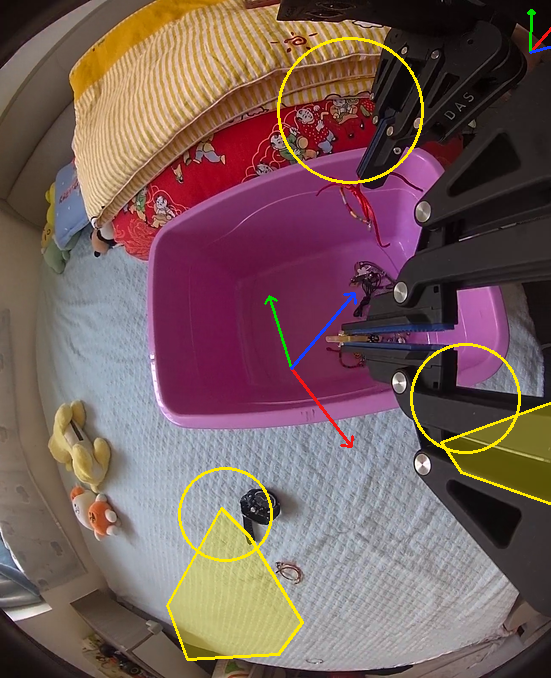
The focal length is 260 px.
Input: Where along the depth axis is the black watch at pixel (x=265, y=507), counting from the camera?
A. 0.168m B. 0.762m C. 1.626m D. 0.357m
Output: D. 0.357m
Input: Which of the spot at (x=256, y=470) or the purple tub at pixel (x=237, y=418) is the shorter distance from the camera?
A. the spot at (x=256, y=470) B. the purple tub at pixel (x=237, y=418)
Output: B. the purple tub at pixel (x=237, y=418)
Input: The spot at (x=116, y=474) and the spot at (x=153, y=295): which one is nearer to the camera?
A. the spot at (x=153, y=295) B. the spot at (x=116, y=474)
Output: A. the spot at (x=153, y=295)
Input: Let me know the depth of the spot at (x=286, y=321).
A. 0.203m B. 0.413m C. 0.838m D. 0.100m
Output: B. 0.413m
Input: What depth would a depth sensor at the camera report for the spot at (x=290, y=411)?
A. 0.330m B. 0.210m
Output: B. 0.210m
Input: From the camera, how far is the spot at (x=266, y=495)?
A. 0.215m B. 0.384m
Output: B. 0.384m
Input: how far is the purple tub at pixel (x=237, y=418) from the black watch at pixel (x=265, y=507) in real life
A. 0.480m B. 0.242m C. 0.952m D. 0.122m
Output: B. 0.242m
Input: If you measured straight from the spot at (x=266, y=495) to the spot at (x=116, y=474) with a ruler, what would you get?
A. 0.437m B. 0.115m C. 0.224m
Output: A. 0.437m
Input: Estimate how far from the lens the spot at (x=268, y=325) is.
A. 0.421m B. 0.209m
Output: A. 0.421m
